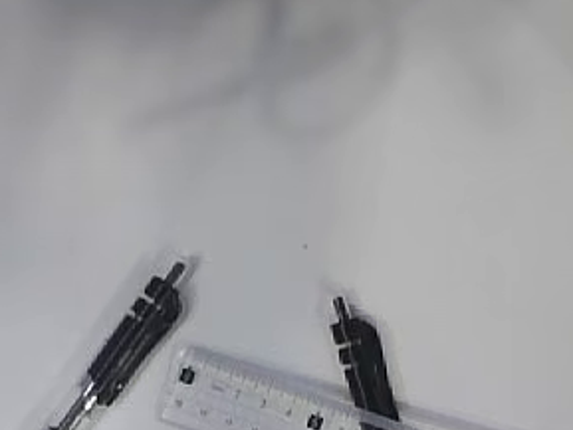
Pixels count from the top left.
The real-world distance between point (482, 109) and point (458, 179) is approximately 2.8 centimetres.
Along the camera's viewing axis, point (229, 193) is 36.3 centimetres out.
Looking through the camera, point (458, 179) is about 36.3 centimetres away.
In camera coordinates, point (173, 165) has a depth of 36.5 centimetres.
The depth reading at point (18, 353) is 35.8 centimetres.
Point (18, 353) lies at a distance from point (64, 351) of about 1.7 centimetres.
